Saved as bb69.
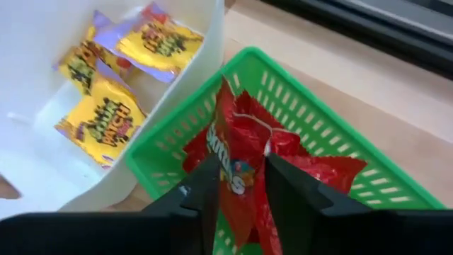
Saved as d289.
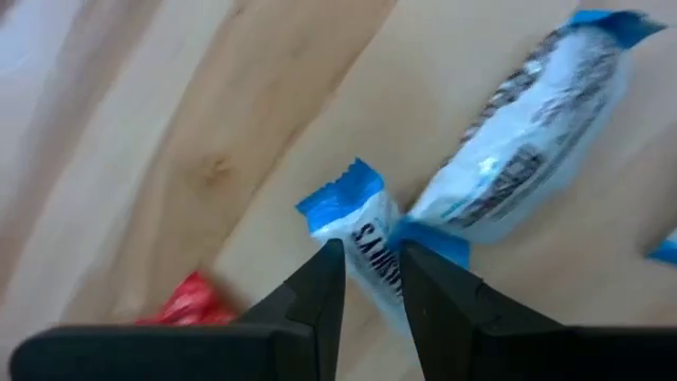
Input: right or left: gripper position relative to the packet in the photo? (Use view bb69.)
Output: right
